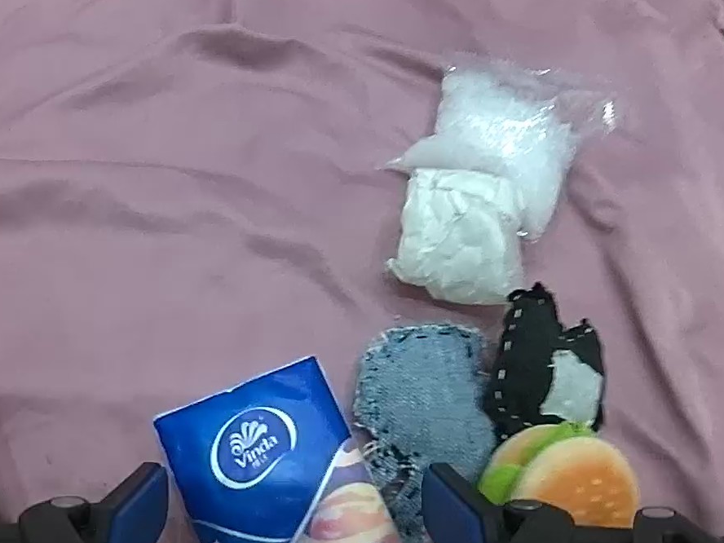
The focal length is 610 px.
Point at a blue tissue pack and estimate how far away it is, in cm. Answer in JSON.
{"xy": [300, 541], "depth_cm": 15.8}
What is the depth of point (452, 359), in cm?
18.8
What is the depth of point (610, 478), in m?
0.146
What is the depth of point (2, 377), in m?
0.191
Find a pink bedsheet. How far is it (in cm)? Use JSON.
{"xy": [87, 159], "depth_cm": 23.0}
